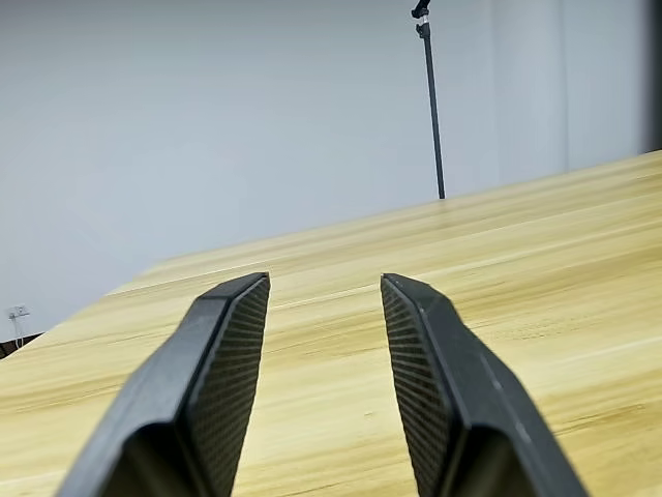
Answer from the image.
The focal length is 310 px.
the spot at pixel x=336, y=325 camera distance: 328 millimeters.
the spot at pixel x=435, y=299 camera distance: 75 millimeters.
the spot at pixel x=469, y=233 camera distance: 540 millimeters.
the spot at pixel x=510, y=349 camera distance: 239 millimeters.
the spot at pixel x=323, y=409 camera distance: 220 millimeters.
